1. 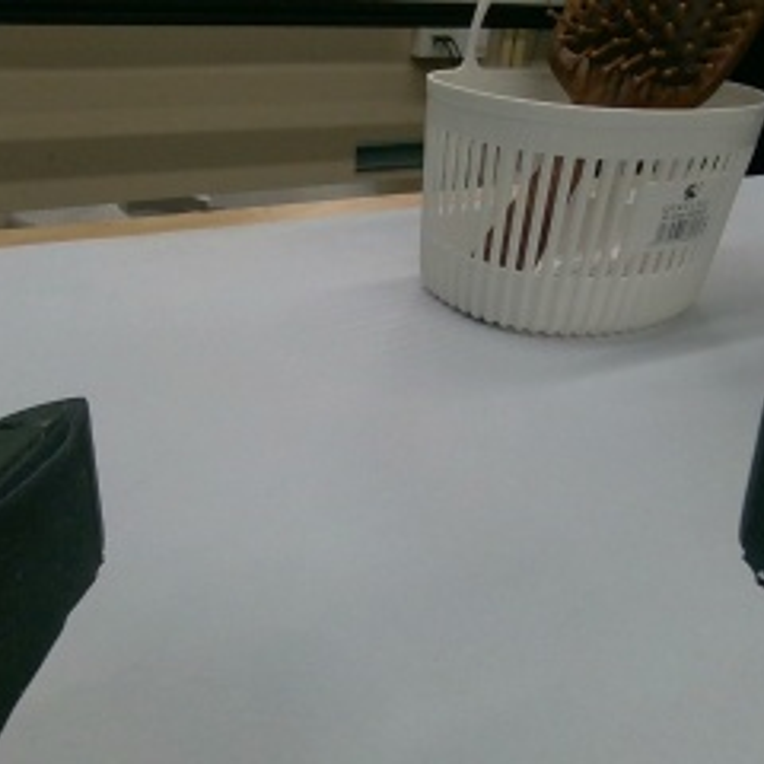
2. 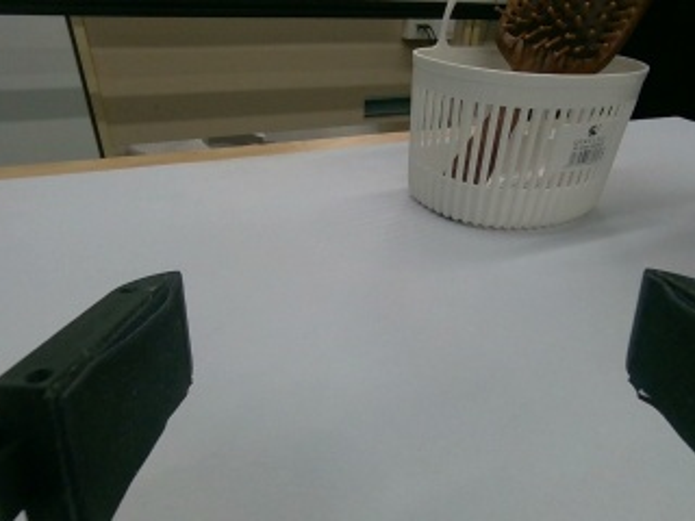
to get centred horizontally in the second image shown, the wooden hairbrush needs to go left.
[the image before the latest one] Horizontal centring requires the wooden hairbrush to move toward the left.
